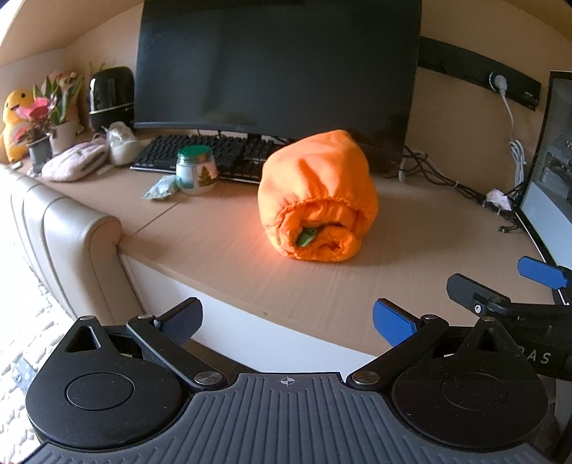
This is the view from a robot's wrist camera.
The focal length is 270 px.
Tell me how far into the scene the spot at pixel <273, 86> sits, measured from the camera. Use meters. 0.477 m
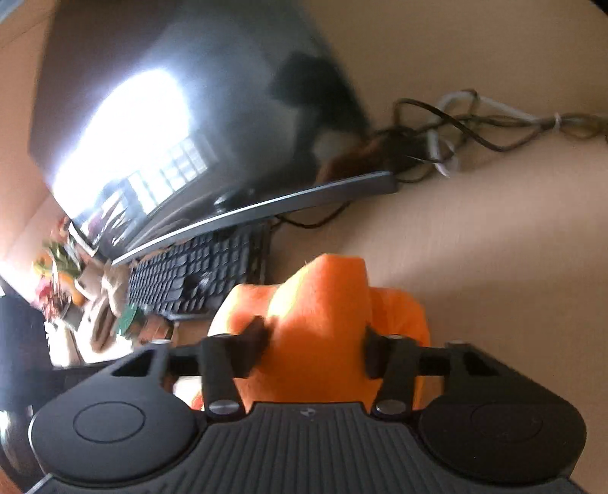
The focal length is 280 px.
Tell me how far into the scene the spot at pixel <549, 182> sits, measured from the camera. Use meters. 0.174 m
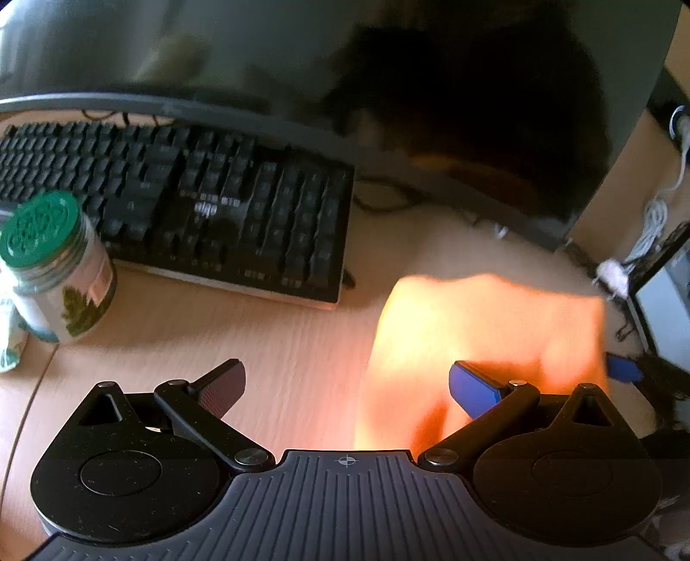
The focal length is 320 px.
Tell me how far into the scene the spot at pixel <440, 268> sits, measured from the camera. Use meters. 0.316 m
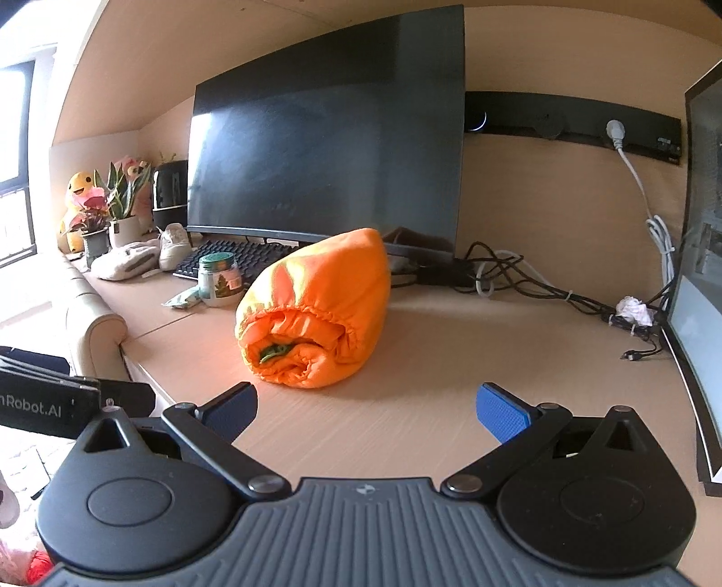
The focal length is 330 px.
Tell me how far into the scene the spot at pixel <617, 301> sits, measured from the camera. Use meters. 0.496 m
